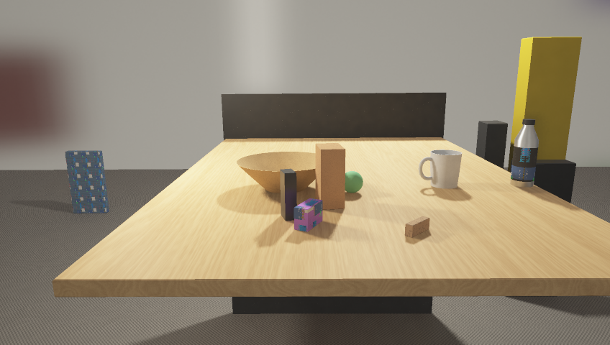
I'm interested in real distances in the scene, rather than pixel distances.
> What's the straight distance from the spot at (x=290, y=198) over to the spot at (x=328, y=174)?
11.4 centimetres
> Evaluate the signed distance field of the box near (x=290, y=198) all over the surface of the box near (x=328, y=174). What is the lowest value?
6.9 centimetres
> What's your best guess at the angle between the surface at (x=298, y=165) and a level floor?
45°
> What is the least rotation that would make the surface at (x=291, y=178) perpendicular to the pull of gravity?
90°
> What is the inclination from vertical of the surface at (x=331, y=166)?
0°
